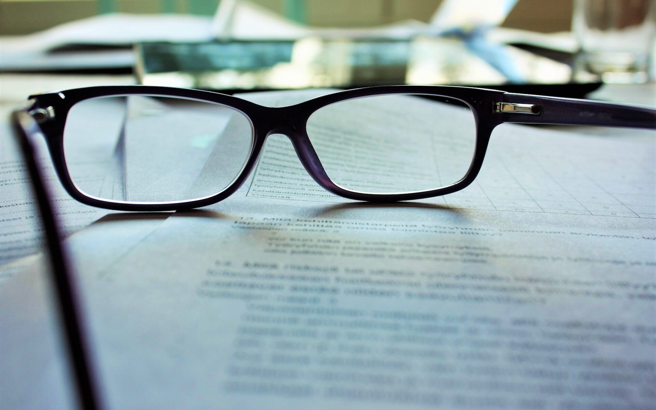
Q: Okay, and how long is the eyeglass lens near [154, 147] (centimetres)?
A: about 5.6 cm
